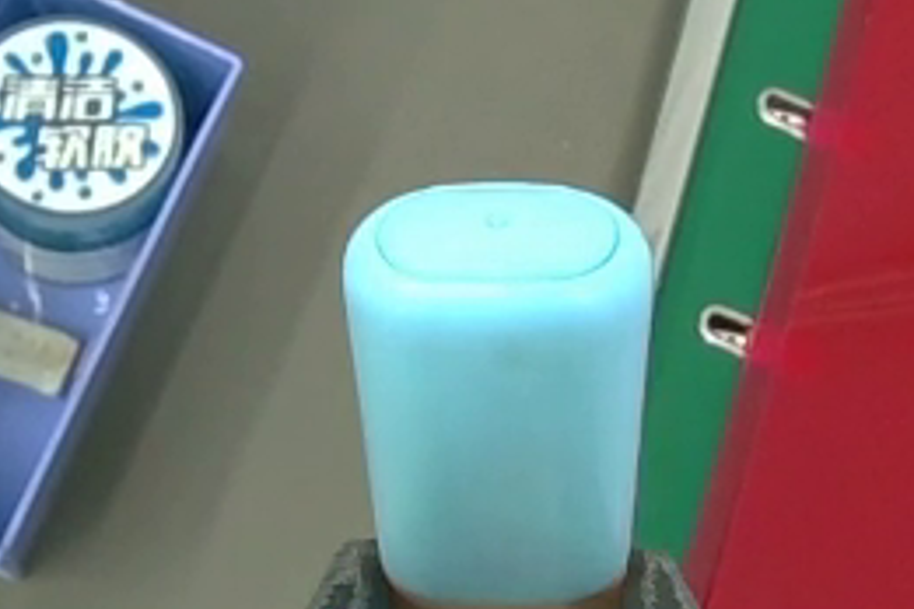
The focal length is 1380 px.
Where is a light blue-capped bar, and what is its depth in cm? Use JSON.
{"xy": [499, 295], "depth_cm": 10.4}
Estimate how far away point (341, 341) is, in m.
0.481
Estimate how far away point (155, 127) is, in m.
0.406
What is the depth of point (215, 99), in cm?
43.4
